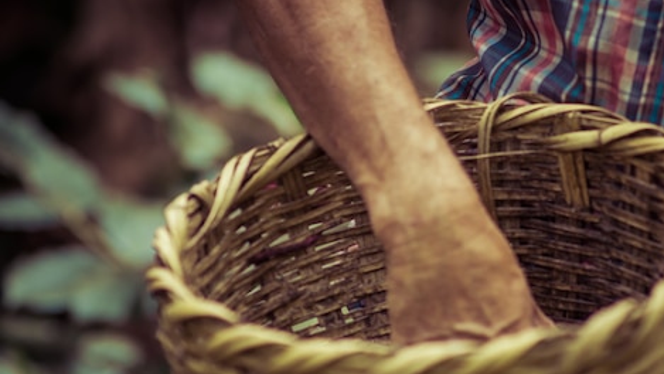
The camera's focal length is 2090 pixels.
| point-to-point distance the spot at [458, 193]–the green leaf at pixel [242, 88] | 80.7 cm |
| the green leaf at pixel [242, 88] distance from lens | 179.8 cm |
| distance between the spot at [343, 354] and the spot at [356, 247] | 27.4 cm |
